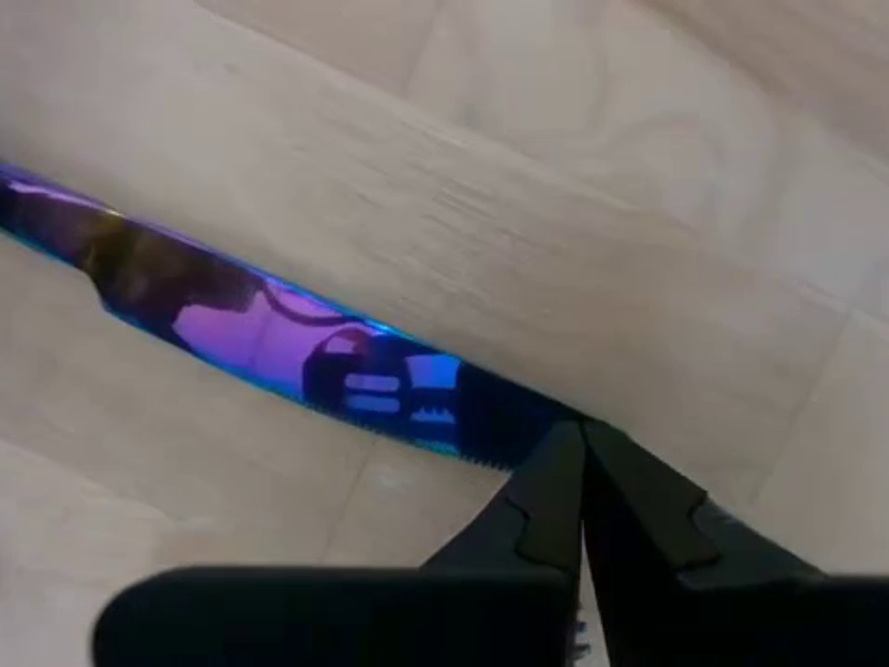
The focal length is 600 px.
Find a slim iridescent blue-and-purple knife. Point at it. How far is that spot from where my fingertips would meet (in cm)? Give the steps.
Where the fingertips would meet: pixel (582, 440), depth ≈ 10.9 cm
Slim iridescent blue-and-purple knife: pixel (324, 355), depth ≈ 10.4 cm
Forward = object depth - fingertip depth = 10.4 - 10.9 = -0.5 cm
Right of the fingertips ≈ -4.5 cm
Down from the fingertips ≈ -1.5 cm
Total distance = √(forward² + right² + down²) = √((-0.5)² + (-4.5)² + (-1.5)²) = 4.8 cm
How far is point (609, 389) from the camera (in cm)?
10.5
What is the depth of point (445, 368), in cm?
10.3
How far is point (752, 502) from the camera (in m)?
0.10
